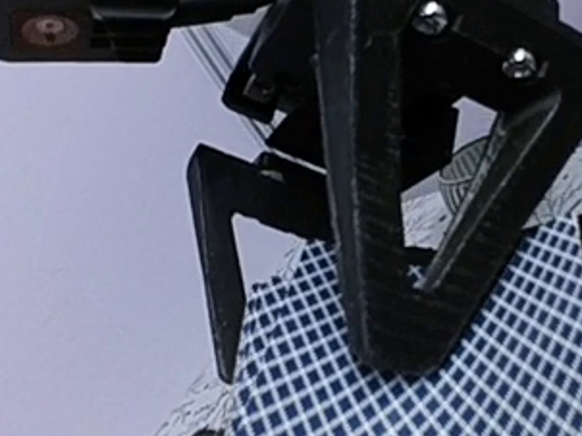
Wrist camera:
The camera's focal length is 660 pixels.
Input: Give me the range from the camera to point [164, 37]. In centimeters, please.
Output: 16 centimetres
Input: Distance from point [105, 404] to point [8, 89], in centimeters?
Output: 38 centimetres
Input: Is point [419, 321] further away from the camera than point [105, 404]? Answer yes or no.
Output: no
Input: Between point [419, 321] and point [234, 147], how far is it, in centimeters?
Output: 88 centimetres
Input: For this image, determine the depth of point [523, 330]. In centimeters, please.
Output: 11 centimetres
